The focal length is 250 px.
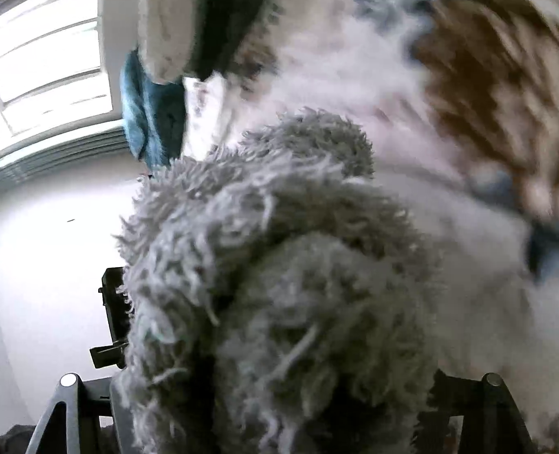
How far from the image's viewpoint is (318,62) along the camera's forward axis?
18.4 cm

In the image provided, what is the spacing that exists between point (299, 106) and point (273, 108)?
5.2cm

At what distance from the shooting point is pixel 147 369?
0.045 m

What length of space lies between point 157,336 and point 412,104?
0.527 ft

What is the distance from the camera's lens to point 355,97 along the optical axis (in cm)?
15.9

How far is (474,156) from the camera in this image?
0.092 metres

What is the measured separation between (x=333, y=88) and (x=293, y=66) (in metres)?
0.069

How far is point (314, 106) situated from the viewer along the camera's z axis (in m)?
0.201

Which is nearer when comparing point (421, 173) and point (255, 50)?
point (421, 173)

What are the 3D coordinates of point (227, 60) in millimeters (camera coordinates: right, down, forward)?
(-91, -296, 359)

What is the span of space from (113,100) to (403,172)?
2207 millimetres

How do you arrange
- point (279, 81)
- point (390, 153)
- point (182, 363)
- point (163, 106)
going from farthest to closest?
point (163, 106) > point (279, 81) > point (390, 153) > point (182, 363)

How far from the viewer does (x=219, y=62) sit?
0.366 metres

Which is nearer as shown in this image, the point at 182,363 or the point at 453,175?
the point at 182,363

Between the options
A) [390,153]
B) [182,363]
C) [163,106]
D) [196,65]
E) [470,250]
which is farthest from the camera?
[163,106]

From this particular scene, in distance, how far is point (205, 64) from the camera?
0.361 meters

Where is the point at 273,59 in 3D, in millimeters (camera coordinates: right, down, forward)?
(-8, -197, 242)

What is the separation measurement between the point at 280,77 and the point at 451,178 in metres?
0.209

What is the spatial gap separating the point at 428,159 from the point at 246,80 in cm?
29.1

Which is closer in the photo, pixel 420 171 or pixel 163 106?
pixel 420 171

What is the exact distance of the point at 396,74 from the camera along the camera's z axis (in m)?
0.122

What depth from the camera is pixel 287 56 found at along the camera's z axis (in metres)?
0.219

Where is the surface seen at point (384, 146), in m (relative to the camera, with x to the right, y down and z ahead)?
(0.067, -0.054, 0.146)
